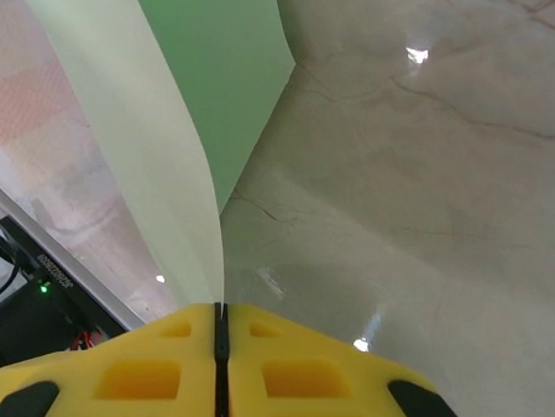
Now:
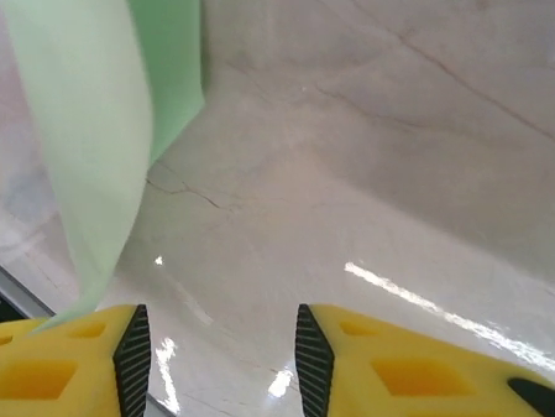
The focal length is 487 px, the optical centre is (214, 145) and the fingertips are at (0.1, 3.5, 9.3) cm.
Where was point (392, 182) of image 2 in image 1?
[509, 211]
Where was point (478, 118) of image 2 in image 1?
out of view
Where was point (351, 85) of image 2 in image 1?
[447, 81]
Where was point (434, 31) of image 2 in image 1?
out of view
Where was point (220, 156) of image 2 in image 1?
[275, 163]
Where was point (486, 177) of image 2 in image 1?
out of view
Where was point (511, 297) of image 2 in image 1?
out of view
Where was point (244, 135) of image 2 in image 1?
[301, 140]
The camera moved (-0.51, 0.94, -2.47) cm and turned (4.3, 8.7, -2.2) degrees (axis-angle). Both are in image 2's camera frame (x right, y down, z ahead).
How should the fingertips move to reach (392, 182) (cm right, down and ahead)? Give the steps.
Same point in image 1: (509, 211)
Lens distortion: small
Corrected for the turn = (509, 211) rotated by (-4.3, -8.7, 2.2) degrees = (416, 252)
Shift in y = 252 - 182 = 70 px
Pixels from centre = 252 - 145 = 107 px
Depth = (focal length * move down - pixels from centre * move ahead) / shift = (487 * 0.94 - 107 * (-2.47)) / 70 = (457.78 - (-264.29)) / 70 = 722.07 / 70 = 10.3 cm
Right of the camera = (x - centre x) * depth / focal length = (392 - 214) * 10.3 / 487 = 3.8 cm
Down from the camera = (y - centre y) * depth / focal length = (182 - 145) * 10.3 / 487 = 0.8 cm
From the fingertips = (right, down, depth) - fingertips = (3.8, 0.8, 10.3) - (0.1, 3.5, 9.3) = (3.7, -2.7, 1.0) cm
Between the fingers? no
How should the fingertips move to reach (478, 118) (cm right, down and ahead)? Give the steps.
Same point in image 1: out of view, so can't triangulate
Estimated depth ≈ 8.6 cm
Right of the camera = (x - centre x) * depth / focal length = (478 - 214) * 8.6 / 487 = 4.7 cm
Down from the camera = (y - centre y) * depth / focal length = (118 - 145) * 8.6 / 487 = -0.5 cm
From the fingertips = (right, down, depth) - fingertips = (4.7, -0.5, 8.6) - (0.1, 3.5, 9.3) = (4.6, -4.0, -0.7) cm
Between the fingers? no
